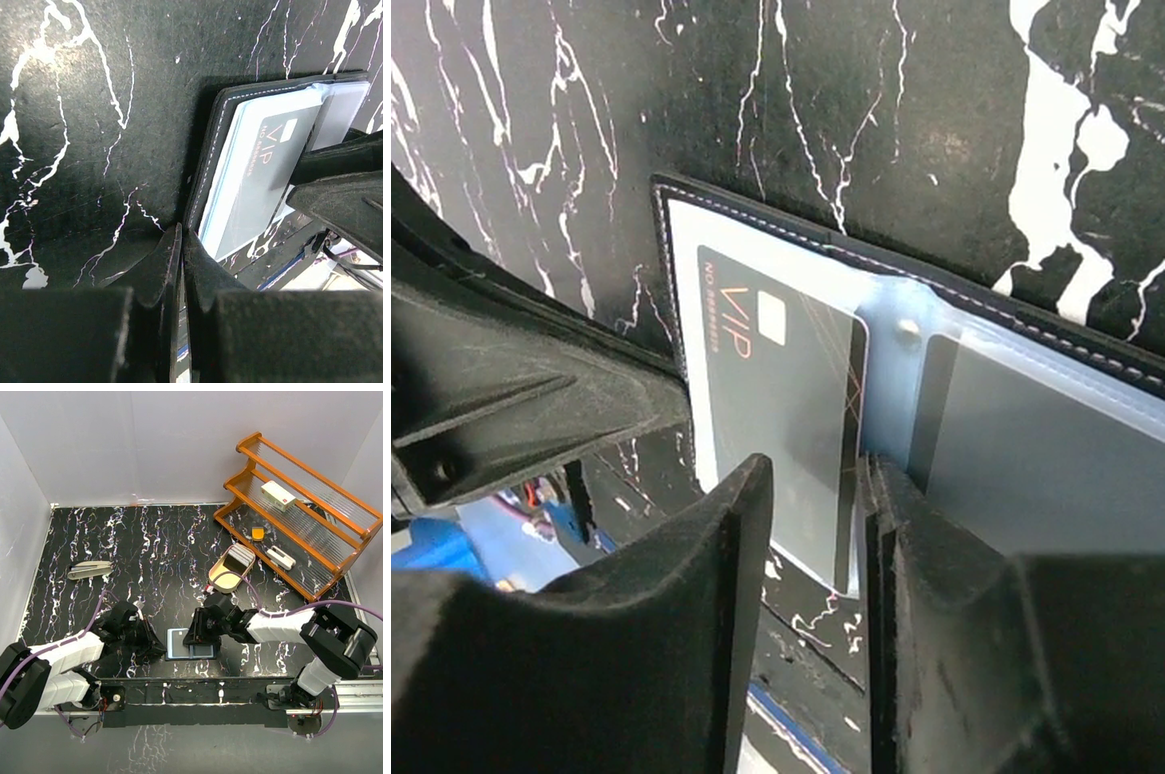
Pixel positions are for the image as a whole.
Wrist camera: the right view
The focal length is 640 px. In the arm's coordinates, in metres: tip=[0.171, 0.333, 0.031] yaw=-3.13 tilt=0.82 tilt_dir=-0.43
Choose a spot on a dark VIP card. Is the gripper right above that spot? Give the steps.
Dark VIP card: pixel (776, 403)
Where the gripper would land: (825, 457)
Gap right in the image ≈ -0.016 m
Gap up in the image ≈ 0.008 m
Image right, in the arm's axes = (cos(yaw), sin(yaw)) = (cos(-3.13), sin(-3.13)) = (-1.000, -0.012)
Image up, in the arm's axes = (-sin(yaw), cos(yaw)) = (0.012, -1.000)
Move = gap right × image right + gap up × image up = -0.016 × (-1.000, -0.012) + 0.008 × (0.012, -1.000) = (0.016, -0.008) m
Target = tip + move = (0.171, 0.333) + (0.016, -0.008) = (0.187, 0.325) m
Distance to move = √(0.016² + (-0.008)²) = 0.018 m
Lined up (within 0.02 m)? 0.018 < 0.02, so yes
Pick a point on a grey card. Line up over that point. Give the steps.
Grey card: pixel (1066, 460)
Where the gripper would land: (825, 457)
Gap right in the image ≈ 0.054 m
Gap up in the image ≈ 0.025 m
Image right, in the arm's axes = (cos(yaw), sin(yaw)) = (cos(-3.13), sin(-3.13)) = (-1.000, -0.012)
Image up, in the arm's axes = (-sin(yaw), cos(yaw)) = (0.012, -1.000)
Move = gap right × image right + gap up × image up = 0.054 × (-1.000, -0.012) + 0.025 × (0.012, -1.000) = (-0.054, -0.026) m
Target = tip + move = (0.171, 0.333) + (-0.054, -0.026) = (0.117, 0.307) m
Distance to move = √((-0.054)² + (-0.026)²) = 0.060 m
Already lined up (within 0.02 m)? 0.060 ≥ 0.02, so no
